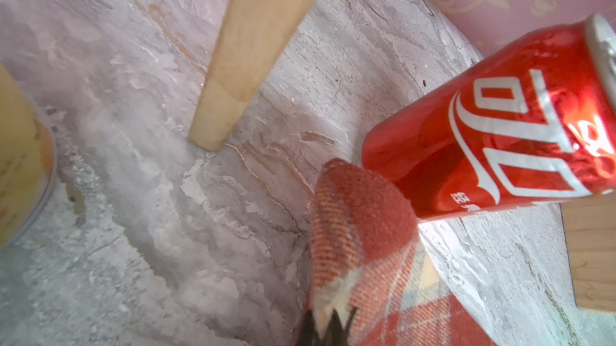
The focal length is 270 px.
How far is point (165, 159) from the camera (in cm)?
12.0
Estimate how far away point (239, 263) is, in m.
0.12
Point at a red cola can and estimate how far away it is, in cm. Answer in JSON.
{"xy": [540, 127], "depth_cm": 9.3}
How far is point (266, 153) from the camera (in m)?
0.15
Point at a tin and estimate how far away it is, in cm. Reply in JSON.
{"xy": [3, 138], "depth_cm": 6.7}
